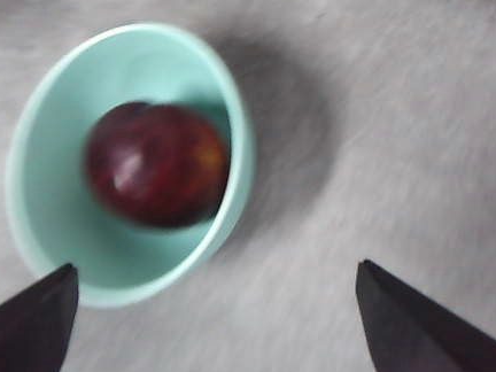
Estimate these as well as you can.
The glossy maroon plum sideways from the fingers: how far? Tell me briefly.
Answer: Close to 1.1 inches left.
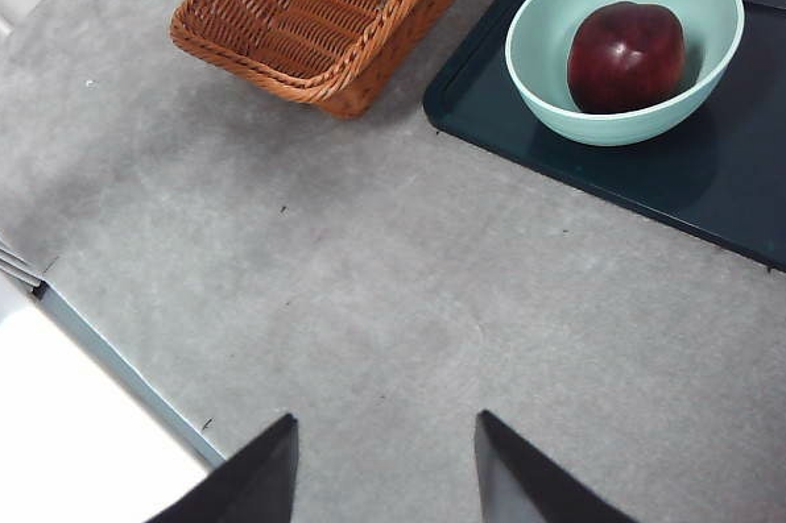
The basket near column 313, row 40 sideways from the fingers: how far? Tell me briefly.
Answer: Close to 2.2 inches left.
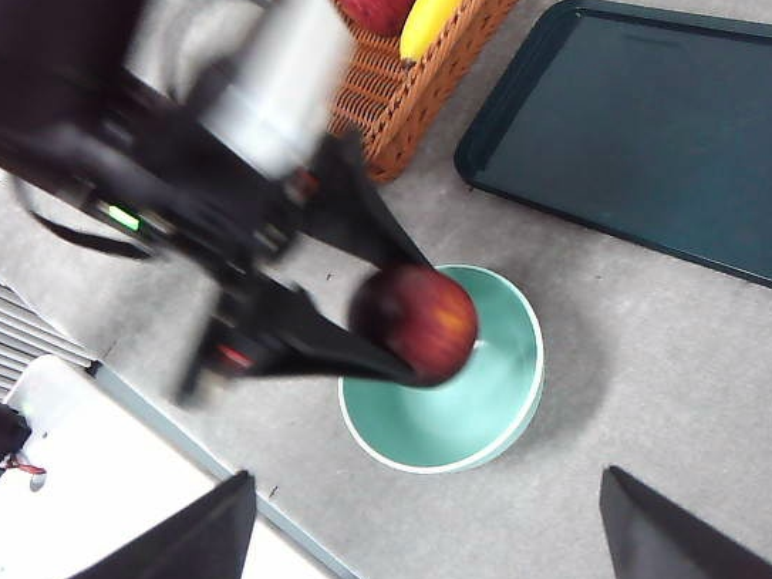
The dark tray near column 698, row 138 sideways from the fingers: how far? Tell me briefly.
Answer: Close to 6.5 inches right.
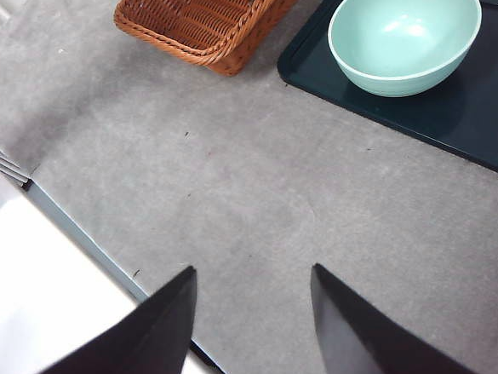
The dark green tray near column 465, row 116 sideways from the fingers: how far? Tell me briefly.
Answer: Close to 7.1 inches right.
